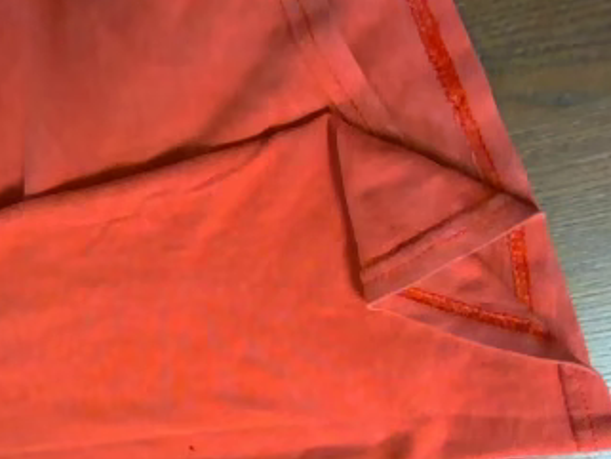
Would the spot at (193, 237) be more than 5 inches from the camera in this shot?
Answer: yes
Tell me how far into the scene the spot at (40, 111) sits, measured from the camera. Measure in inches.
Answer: about 9.8 inches
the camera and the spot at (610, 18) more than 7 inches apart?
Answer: yes
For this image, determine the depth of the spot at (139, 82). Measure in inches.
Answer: about 9.7 inches
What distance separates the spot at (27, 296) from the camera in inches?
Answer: about 10.5 inches
